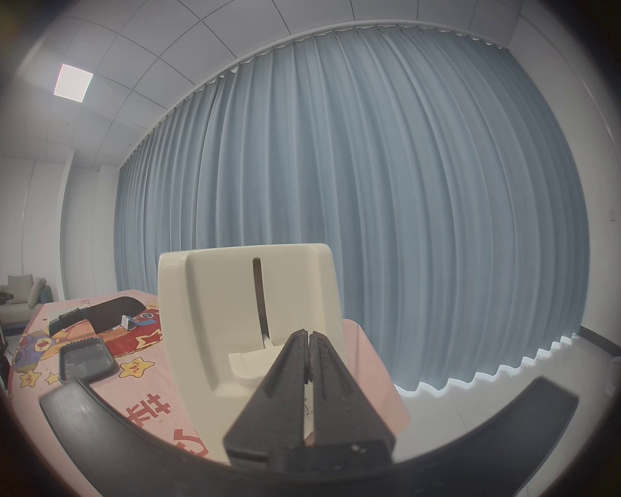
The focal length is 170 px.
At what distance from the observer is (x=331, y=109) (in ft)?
2.70

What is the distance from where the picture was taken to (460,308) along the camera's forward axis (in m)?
0.65

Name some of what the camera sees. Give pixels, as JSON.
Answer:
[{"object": "lever", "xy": [249, 362]}]

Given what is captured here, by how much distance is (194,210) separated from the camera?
1.11 meters

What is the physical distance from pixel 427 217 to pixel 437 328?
0.59 m

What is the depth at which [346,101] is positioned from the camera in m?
0.81

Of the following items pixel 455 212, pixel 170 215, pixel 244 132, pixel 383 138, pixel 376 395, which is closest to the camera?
pixel 376 395

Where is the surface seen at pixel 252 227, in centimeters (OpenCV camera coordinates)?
(-34.7, -12.2, 98.1)

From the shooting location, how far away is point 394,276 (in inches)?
30.57

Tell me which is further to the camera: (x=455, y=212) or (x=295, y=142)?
(x=295, y=142)

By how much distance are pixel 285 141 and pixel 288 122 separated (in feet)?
0.49

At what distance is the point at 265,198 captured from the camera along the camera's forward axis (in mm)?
945

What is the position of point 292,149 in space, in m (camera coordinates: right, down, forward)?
(-0.108, -0.592, 0.914)

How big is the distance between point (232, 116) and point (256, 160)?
574 millimetres

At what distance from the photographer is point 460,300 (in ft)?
2.12

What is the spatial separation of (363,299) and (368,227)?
37.5 cm

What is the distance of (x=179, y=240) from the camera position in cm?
119.6

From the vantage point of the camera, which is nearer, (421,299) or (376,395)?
(376,395)
